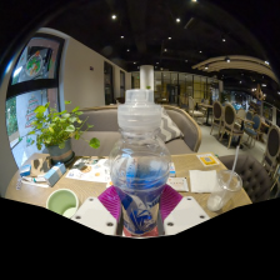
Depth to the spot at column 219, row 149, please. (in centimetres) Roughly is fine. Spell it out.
one hundred ninety-one centimetres
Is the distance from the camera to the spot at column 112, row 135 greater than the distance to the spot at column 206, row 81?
no
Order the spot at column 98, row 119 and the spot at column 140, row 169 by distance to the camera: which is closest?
the spot at column 140, row 169
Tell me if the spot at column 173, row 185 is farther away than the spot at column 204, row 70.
no
